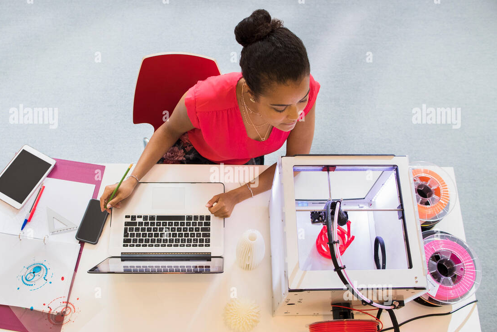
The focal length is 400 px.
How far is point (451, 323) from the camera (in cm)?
121.6
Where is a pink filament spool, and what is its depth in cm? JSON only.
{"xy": [450, 267], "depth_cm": 117.1}
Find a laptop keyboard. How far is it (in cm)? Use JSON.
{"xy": [167, 231], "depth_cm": 123.1}
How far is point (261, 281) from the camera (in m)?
1.256
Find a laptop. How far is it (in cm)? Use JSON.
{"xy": [165, 231], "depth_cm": 123.1}
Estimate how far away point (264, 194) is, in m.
1.364
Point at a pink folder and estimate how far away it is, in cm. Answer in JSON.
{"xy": [26, 314], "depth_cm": 120.9}
